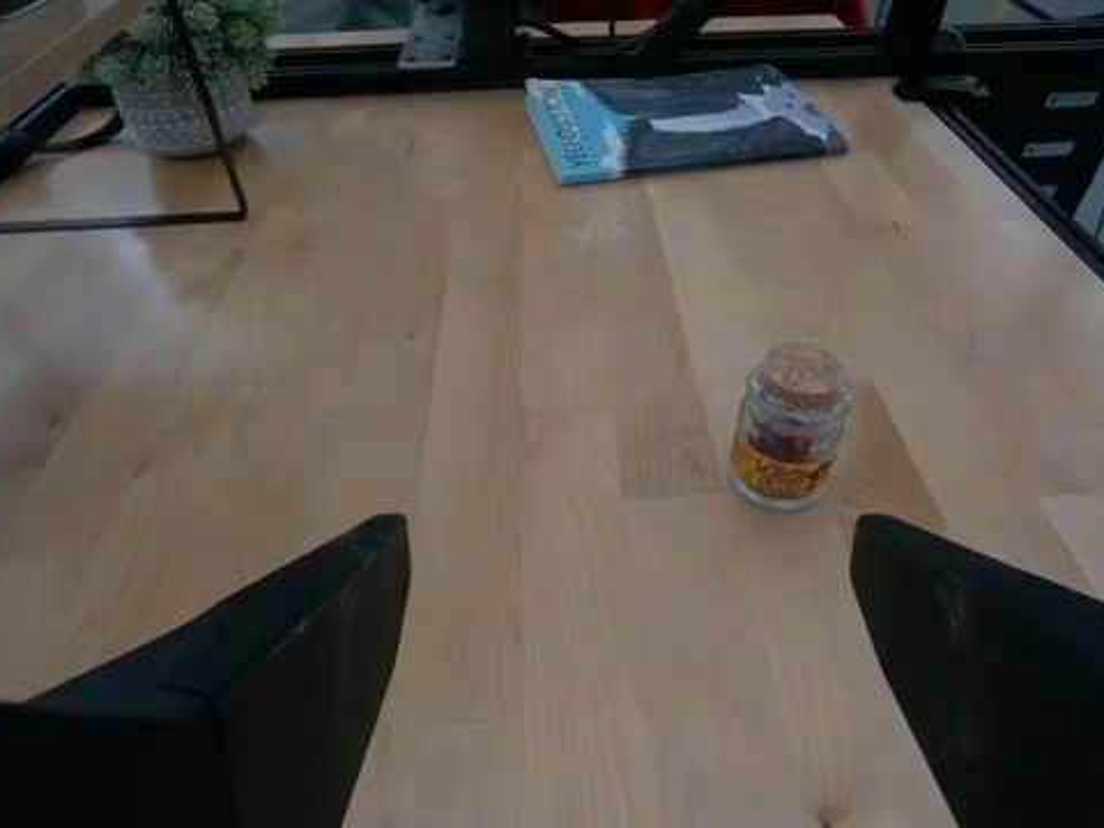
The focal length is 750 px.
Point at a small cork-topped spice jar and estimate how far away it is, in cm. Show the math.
Location: (799, 399)
Edges: (770, 506), (810, 345)
Apparent size = √((810 - 770)² + (506 - 345)²) = 166 px
True size ≈ 6.5 cm
Distance = focal length · true size / apparent size = 750 · 6.5 / 166 = 29.4 cm
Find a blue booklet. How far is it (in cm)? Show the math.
Location: (732, 116)
Edges: (538, 133), (825, 115)
Apparent size = √((825 - 538)² + (133 - 115)²) = 288 px
True size ≈ 21.9 cm
Distance = focal length · true size / apparent size = 750 · 21.9 / 288 = 57.0 cm
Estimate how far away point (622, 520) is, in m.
0.298
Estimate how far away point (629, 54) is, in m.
0.636
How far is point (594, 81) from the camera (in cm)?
61.4
